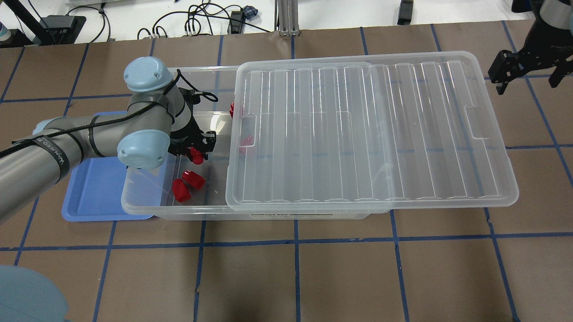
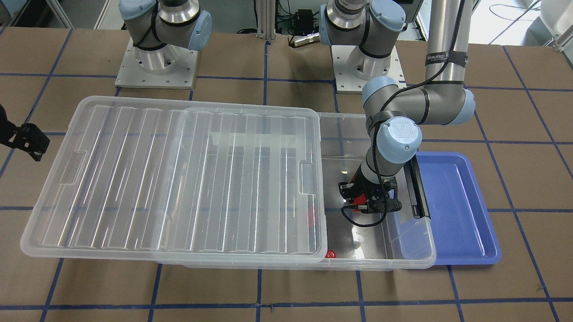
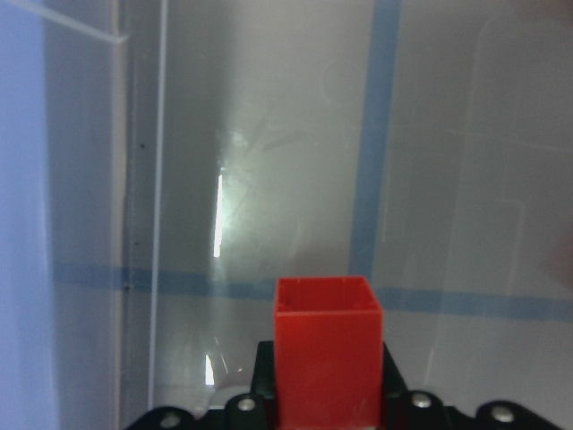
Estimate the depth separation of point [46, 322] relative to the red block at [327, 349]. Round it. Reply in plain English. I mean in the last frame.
It's 6 cm deeper.
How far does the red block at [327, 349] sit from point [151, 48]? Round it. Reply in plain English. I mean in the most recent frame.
~14 cm
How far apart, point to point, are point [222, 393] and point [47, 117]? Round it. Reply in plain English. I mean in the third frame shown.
I get 15 cm.
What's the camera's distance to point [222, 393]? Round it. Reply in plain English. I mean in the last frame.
Maybe 20 cm.
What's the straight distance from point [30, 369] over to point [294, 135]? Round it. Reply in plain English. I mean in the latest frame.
Approximately 16 cm.
